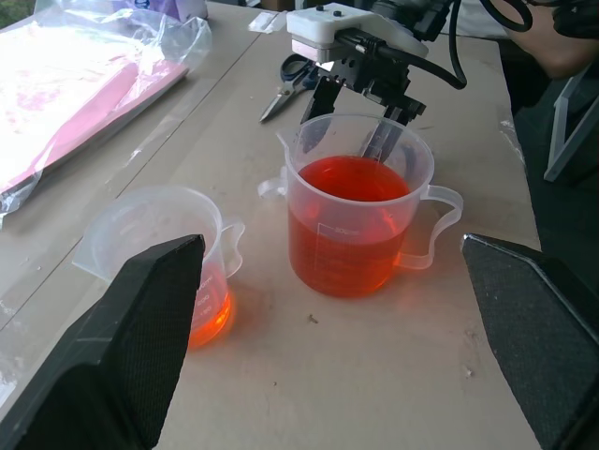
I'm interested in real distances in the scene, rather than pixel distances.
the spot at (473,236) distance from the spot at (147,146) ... 377 mm
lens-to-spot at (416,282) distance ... 291 mm
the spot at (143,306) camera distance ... 66 mm
